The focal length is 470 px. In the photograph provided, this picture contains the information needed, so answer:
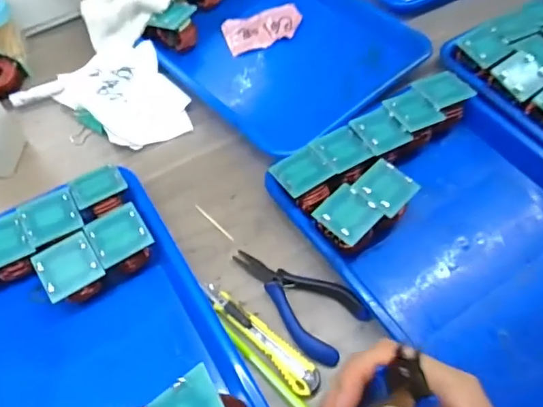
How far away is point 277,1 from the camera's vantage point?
2.118 ft

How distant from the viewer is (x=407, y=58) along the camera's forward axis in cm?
54.9

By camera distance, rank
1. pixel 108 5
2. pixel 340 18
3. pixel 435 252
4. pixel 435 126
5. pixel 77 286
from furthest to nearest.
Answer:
pixel 340 18 → pixel 108 5 → pixel 435 126 → pixel 435 252 → pixel 77 286

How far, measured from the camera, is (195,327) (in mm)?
403

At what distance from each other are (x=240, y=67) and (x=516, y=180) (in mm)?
332

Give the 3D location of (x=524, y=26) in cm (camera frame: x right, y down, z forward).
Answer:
(29.7, -20.8, 57.2)

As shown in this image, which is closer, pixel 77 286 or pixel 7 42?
pixel 77 286

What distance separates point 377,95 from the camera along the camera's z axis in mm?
515

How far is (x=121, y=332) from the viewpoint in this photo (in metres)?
0.411

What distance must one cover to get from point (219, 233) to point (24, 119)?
282 mm

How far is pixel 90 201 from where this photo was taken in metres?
0.421

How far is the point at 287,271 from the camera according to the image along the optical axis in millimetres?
440

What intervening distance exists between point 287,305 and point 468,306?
158 millimetres

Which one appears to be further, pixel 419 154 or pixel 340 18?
pixel 340 18

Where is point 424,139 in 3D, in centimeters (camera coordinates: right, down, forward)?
(15.6, -6.6, 49.3)

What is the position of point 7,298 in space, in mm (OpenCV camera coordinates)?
(-238, 86, 416)

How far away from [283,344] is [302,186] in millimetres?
136

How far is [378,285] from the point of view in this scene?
0.434 m

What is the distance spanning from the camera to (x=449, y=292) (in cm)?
42.6

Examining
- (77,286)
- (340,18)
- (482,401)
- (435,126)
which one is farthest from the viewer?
(340,18)

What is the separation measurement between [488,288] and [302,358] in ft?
0.589

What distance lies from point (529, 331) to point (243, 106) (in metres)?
0.351

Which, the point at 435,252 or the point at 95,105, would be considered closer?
the point at 435,252
